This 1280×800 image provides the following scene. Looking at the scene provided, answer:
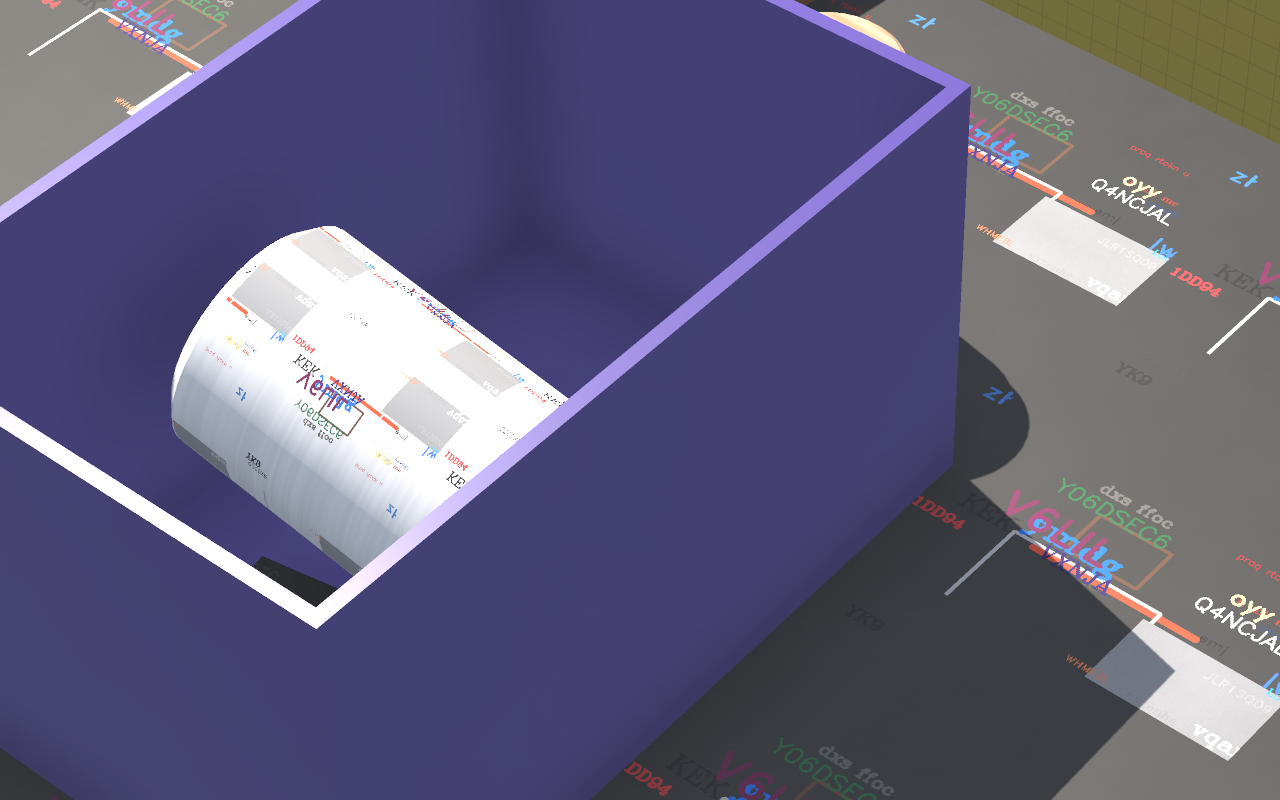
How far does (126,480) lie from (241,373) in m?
0.105

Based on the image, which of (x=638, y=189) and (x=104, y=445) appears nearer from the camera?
(x=104, y=445)

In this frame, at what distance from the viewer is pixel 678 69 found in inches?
47.58

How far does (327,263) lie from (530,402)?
0.266 ft

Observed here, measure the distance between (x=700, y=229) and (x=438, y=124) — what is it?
0.100 metres

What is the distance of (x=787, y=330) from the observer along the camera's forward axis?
1.098 m

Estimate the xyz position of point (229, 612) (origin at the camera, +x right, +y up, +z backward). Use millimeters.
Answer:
(-115, -60, -990)

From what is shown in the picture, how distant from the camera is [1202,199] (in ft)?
4.392

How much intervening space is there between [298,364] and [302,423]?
0.019 m

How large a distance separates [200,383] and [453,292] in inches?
7.94

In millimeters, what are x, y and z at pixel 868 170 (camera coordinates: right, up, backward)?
(71, 71, -1093)

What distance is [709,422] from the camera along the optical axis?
42.70 inches

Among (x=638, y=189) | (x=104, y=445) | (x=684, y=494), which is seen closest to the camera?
(x=684, y=494)

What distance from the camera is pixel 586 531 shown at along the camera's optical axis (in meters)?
1.054

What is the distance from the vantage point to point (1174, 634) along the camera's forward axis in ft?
3.868

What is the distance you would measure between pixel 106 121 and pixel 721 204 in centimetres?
28.8

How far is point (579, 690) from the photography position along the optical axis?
109.5 centimetres

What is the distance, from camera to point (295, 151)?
46.82 inches

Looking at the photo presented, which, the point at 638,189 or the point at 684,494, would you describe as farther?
the point at 638,189

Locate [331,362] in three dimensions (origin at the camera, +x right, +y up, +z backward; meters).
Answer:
(-0.096, 0.012, -1.103)

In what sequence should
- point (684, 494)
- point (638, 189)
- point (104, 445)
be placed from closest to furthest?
point (684, 494), point (104, 445), point (638, 189)

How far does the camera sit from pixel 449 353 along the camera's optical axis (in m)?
1.110

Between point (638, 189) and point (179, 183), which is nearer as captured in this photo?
point (179, 183)
